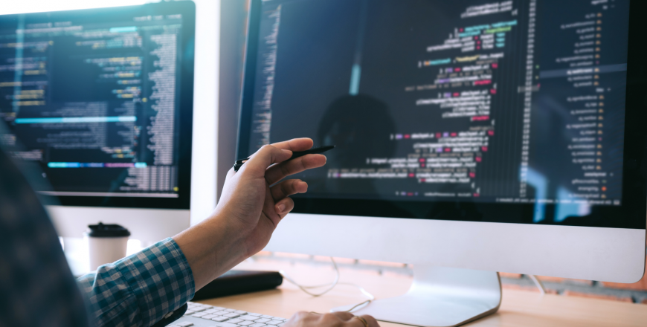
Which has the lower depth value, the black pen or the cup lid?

Going with the black pen.

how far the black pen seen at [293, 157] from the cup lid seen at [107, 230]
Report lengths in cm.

About 42.8 centimetres apart.

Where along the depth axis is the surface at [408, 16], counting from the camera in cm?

It's roughly 68.4 centimetres from the lens.

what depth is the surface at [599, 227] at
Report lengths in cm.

The camera is 56.1 centimetres from the surface at [599, 227].

